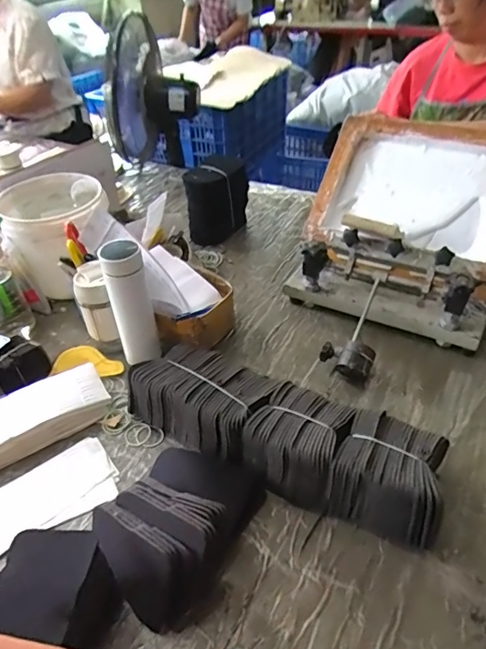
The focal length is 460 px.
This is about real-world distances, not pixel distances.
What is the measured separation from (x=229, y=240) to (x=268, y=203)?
192 millimetres

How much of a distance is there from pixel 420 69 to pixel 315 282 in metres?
0.63

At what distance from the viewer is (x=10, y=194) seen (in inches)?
37.13

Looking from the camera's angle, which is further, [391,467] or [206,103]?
[206,103]

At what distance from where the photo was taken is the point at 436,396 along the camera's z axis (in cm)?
74.2

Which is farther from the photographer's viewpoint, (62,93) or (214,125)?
(62,93)

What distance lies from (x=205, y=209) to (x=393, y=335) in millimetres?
525

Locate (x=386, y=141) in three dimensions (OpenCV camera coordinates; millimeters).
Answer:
(276, -352, 890)

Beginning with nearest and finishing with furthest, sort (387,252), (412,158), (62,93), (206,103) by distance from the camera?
(387,252) → (412,158) → (206,103) → (62,93)

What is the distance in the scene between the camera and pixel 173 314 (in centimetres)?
79.2

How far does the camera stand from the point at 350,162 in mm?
916

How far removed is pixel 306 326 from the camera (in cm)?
89.2

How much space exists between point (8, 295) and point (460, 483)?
0.83m

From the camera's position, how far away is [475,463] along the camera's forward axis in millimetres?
645

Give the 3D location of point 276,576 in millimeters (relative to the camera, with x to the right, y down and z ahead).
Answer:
(39, 300, 549)

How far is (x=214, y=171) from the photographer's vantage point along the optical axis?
1038mm

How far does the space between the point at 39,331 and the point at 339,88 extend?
6.216 ft

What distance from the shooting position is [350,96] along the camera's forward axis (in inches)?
83.86

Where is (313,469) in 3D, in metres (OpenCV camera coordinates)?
(0.086, 0.177, 0.563)

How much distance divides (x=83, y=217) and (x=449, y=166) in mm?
684

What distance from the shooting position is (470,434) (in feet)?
2.24

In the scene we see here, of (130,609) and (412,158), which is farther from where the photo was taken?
(412,158)

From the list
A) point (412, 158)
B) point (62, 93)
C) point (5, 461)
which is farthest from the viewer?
point (62, 93)
